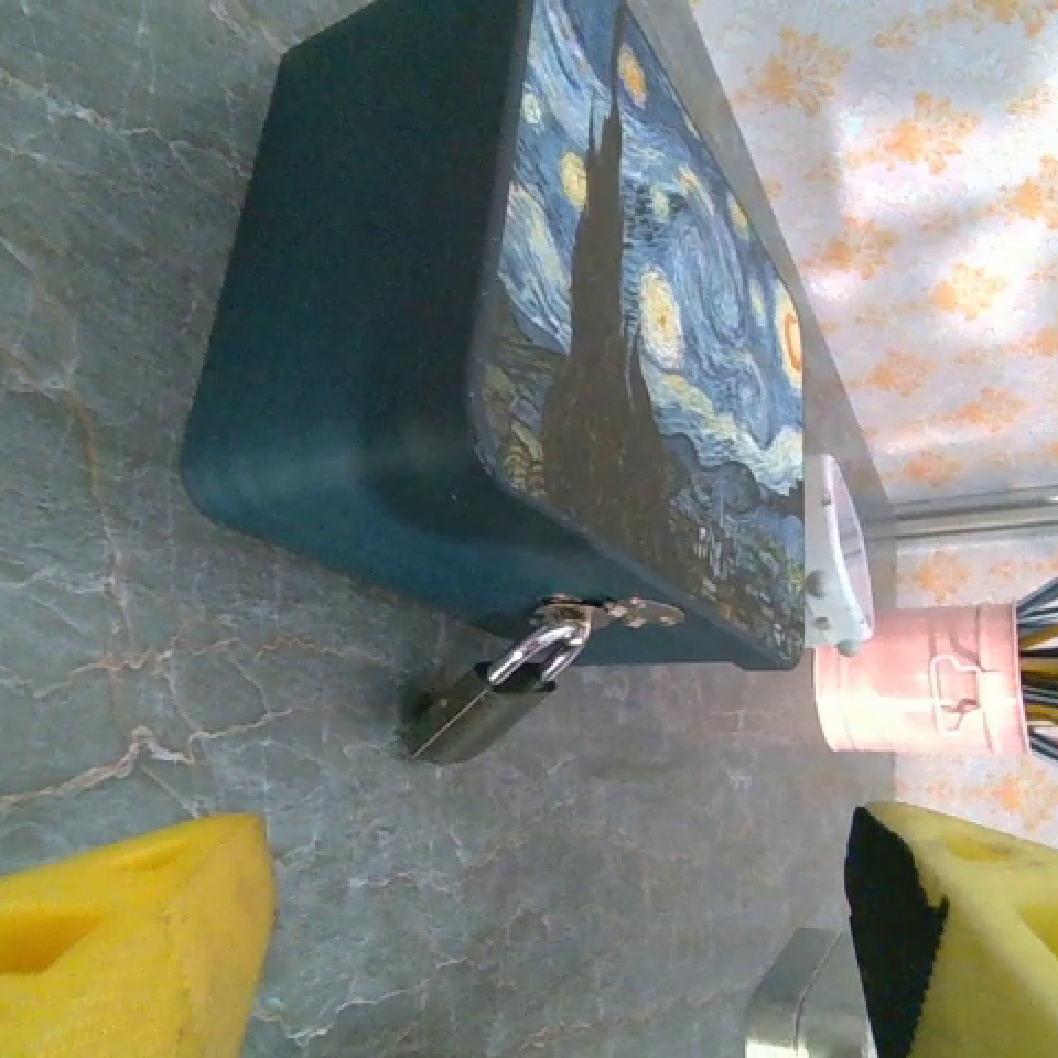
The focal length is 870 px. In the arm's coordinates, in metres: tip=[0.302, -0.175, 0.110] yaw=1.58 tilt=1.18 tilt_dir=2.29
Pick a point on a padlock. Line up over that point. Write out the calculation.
Padlock: at (486, 699)
Going straight down, the gripper lands at: (40, 807)
Gap right in the picture ≈ 0.087 m
Gap up in the picture ≈ 0.017 m
Picture right, in the arm's axes = (cos(yaw), sin(yaw)) = (cos(1.58), sin(1.58)) = (-0.009, 1.000)
Picture up, in the arm's axes = (-sin(yaw), cos(yaw)) = (-1.000, -0.009)
Move = gap right × picture right + gap up × picture up = 0.087 × (-0.009, 1.000) + 0.017 × (-1.000, -0.009) = (-0.018, 0.087) m
New position = tip + move = (0.302, -0.175) + (-0.018, 0.087) = (0.284, -0.088) m
Length of the move = √((-0.018)² + 0.087²) = 0.089 m
Lined up already (within 0.02 m)? 0.089 ≥ 0.02, so no
